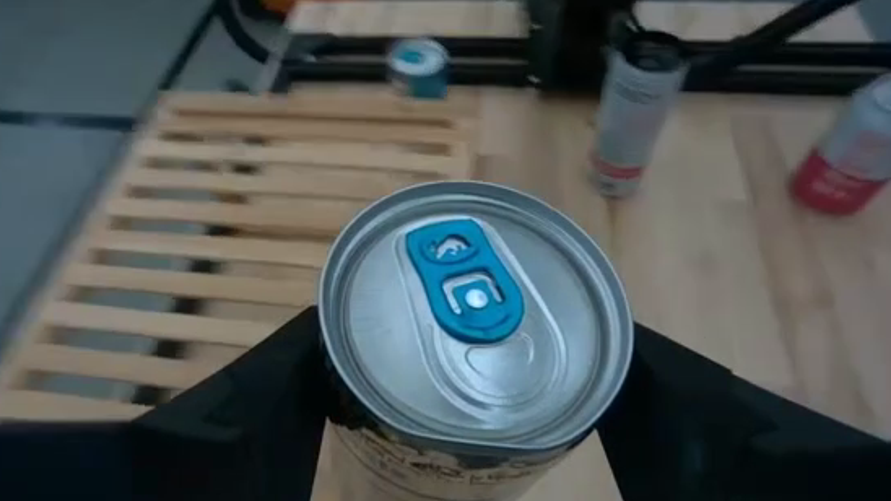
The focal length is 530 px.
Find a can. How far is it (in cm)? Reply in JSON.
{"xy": [473, 303], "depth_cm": 7.4}
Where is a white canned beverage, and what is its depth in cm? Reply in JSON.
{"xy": [647, 70], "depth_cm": 41.2}
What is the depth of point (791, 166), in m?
0.541
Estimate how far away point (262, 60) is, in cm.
197.1
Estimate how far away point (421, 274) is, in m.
0.078
